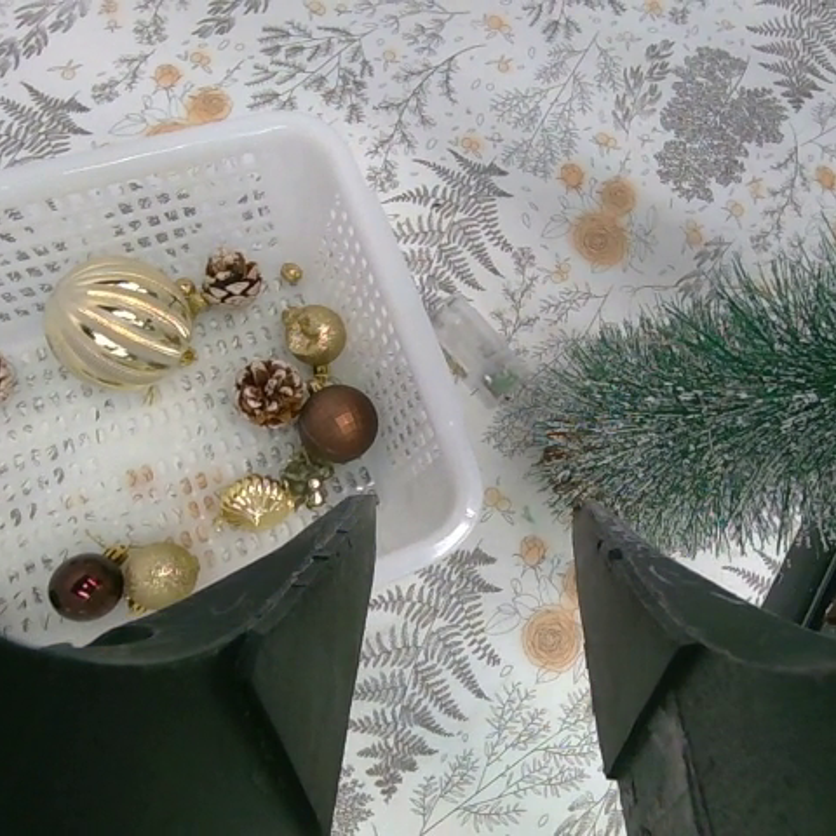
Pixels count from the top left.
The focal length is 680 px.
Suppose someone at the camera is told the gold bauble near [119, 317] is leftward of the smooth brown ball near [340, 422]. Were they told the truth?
yes
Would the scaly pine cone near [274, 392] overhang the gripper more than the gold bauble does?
no
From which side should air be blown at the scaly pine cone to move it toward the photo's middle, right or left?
left
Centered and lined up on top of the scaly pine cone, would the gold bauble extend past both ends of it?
yes
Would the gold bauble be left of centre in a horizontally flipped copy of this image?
no
